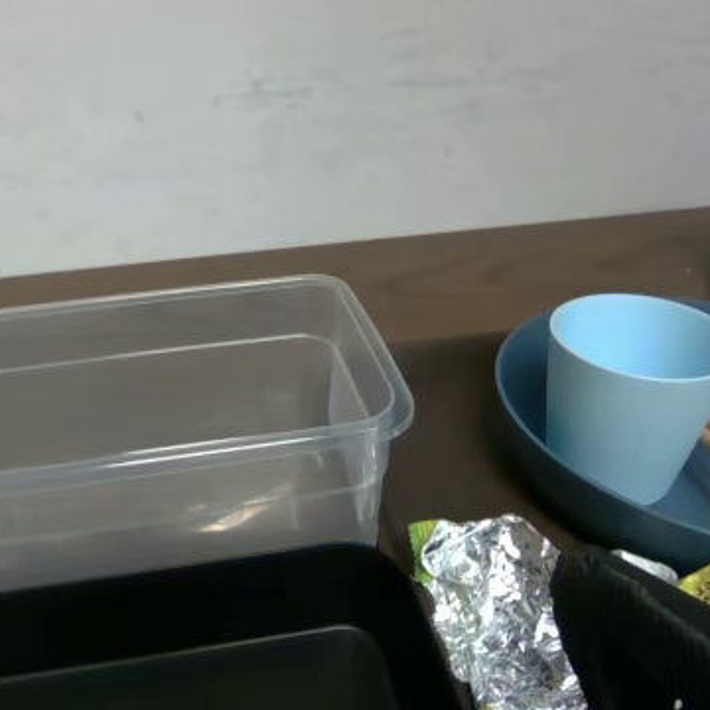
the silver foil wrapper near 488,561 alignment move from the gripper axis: right 4 inches, down 5 inches
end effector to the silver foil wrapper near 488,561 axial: 5 inches
